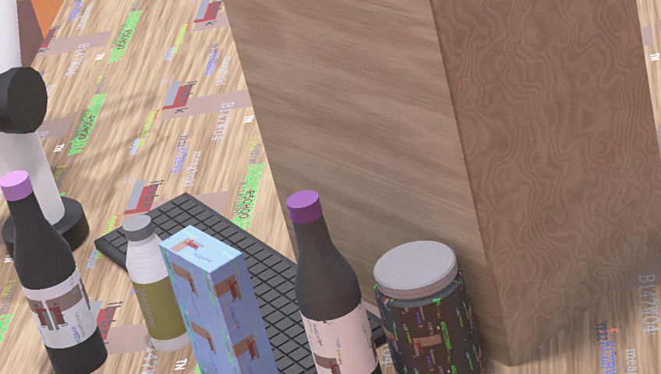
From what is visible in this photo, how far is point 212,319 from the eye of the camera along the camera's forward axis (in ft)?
5.526

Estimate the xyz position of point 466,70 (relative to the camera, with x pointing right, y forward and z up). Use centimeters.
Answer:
(12.0, 156.3, 10.3)

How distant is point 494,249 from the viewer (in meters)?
1.650

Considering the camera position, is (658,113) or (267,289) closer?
(267,289)

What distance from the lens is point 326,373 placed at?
1683mm

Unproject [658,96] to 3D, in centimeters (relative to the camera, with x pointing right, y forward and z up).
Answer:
(38.8, 209.6, 10.7)

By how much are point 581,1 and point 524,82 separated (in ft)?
0.318

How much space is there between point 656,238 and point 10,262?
772 mm

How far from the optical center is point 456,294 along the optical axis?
1.649 meters

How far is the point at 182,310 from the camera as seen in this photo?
1.734m

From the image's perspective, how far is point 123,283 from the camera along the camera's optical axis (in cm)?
200.7

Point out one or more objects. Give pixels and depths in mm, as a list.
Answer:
- bottle [52,284]: 1807 mm

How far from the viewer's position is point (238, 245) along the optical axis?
6.524ft

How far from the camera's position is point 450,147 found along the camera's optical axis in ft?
5.259

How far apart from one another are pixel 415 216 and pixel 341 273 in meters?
0.113

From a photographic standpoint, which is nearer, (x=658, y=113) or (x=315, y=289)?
(x=315, y=289)

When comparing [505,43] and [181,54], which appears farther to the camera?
[181,54]

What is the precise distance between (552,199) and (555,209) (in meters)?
0.013
